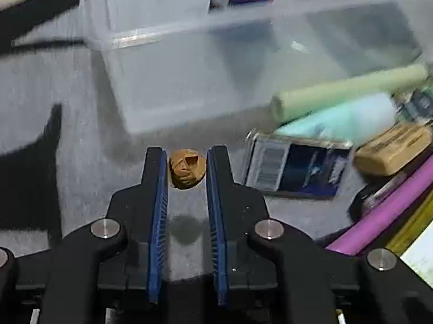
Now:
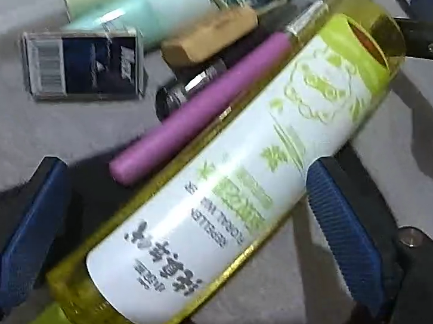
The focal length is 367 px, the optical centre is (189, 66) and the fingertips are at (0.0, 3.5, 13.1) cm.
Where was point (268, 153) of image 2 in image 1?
out of view
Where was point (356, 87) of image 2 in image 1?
out of view
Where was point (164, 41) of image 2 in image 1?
[359, 150]
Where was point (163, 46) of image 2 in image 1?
[357, 154]
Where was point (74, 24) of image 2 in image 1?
[289, 127]
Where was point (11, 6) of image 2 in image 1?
[209, 92]
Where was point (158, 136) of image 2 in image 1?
[355, 235]
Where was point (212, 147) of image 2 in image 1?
[411, 249]
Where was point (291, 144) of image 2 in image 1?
out of view
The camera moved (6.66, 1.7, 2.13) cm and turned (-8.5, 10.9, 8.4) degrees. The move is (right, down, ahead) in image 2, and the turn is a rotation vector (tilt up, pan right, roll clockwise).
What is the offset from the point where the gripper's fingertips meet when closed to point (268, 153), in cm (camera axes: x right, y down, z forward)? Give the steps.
In image 1: out of view, so can't triangulate
Depth ≈ 11.4 cm
Right of the camera = (x − centre x) × depth ÷ focal length = (268 − 189) × 11.4 ÷ 367 = 2.5 cm
Down from the camera = (y − centre y) × depth ÷ focal length = (153 − 66) × 11.4 ÷ 367 = 2.7 cm
From the fingertips = (right, down, depth) − fingertips = (2.5, 2.7, 11.4) − (0.0, 3.5, 13.1) = (2.5, -0.8, -1.7) cm
If I closed now, would that point be between the fingertips? maybe
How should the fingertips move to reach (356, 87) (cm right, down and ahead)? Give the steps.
In image 1: out of view, so can't triangulate
Depth ≈ 13.0 cm
Right of the camera ≈ 6.4 cm
Down from the camera ≈ 0.8 cm
From the fingertips = (right, down, depth) − fingertips = (6.4, 0.8, 13.0) − (0.0, 3.5, 13.1) = (6.4, -2.7, -0.1) cm
If I closed now, would that point be between the fingertips? no
